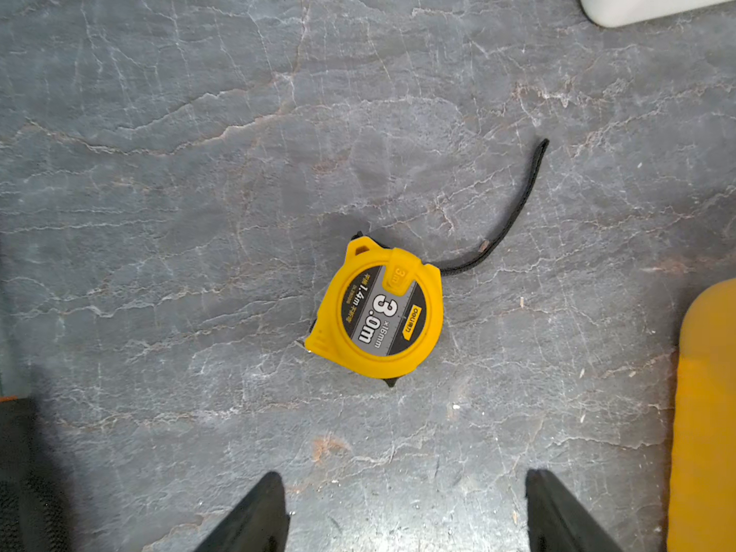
The black-and-orange nut driver @ <6, 480>, relative to the gripper: left side or right side? Answer: left
How far is the black-and-orange nut driver @ <6, 480> beyond where the jaws currently end, along the gripper axis? Answer: 3.6 centimetres
